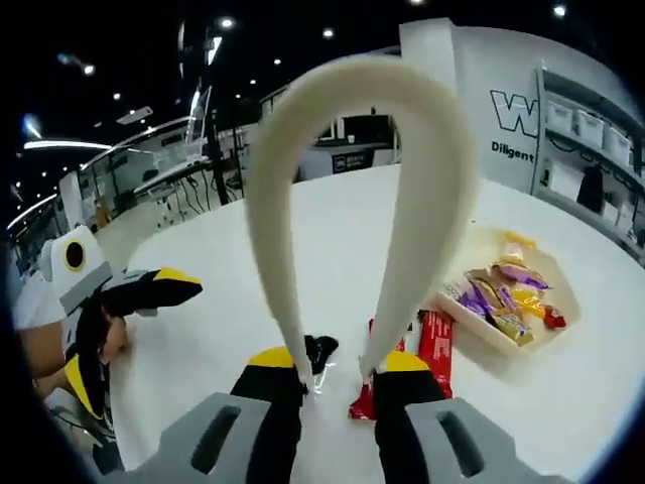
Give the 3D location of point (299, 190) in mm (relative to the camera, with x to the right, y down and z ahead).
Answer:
(-96, -171, 564)

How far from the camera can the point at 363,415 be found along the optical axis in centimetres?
10.3

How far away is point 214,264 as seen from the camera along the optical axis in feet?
0.894

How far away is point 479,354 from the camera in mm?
138

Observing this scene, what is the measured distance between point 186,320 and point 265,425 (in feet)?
0.662

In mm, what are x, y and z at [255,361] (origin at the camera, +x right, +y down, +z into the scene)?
(-35, 48, 81)

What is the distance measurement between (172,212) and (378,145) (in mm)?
3290

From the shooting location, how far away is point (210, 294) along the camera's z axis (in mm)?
219

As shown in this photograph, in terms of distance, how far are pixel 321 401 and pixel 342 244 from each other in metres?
0.215

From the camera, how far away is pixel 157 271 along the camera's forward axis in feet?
0.437

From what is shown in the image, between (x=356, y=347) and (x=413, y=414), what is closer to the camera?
(x=413, y=414)

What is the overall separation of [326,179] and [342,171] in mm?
1546

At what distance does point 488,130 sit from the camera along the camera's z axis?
1.625 meters

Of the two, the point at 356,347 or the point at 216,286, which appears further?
the point at 216,286

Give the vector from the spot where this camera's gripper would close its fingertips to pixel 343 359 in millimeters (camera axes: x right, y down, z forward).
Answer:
(-5, 29, 26)

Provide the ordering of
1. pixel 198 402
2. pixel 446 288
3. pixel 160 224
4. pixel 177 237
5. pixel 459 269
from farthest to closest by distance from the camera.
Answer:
pixel 160 224
pixel 177 237
pixel 459 269
pixel 446 288
pixel 198 402

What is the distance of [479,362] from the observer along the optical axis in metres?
0.131

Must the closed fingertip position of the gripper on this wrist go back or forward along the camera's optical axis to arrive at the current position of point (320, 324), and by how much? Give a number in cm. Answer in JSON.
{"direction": "forward", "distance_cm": 5.8}

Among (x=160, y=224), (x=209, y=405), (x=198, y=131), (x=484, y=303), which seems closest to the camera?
(x=209, y=405)

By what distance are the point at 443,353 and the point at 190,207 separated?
12.653ft

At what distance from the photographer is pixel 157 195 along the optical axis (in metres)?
2.511

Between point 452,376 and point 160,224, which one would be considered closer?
point 452,376

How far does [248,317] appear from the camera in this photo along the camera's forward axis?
7.59 inches

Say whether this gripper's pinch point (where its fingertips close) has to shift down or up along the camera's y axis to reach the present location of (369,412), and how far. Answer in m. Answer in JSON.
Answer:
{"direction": "down", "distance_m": 0.045}

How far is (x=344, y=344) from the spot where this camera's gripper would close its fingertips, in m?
0.044

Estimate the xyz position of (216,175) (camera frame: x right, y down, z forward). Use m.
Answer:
(-0.460, -0.296, 0.695)

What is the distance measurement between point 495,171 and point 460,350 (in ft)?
8.512
